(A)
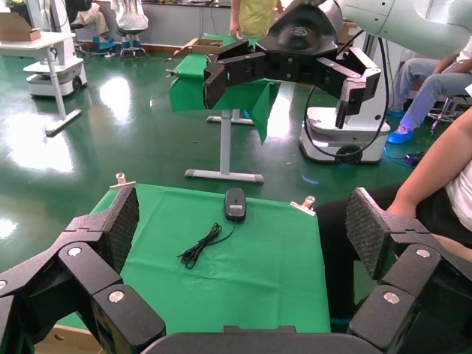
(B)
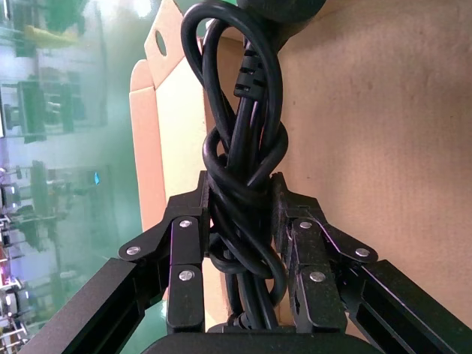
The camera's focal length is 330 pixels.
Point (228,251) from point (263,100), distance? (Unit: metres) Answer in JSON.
{"result_m": 0.07}
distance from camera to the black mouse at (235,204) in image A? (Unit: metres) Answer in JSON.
{"result_m": 0.86}
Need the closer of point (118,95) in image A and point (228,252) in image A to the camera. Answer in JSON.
{"result": "point (228,252) in image A"}
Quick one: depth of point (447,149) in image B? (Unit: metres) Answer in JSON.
{"result_m": 0.18}
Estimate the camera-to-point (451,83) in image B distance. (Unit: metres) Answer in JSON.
{"result_m": 0.17}
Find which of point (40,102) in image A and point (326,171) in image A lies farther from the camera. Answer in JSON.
{"result": "point (40,102) in image A"}
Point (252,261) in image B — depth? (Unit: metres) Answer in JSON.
{"result_m": 0.15}
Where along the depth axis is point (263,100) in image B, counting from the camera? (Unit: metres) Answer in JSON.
{"result_m": 0.14}
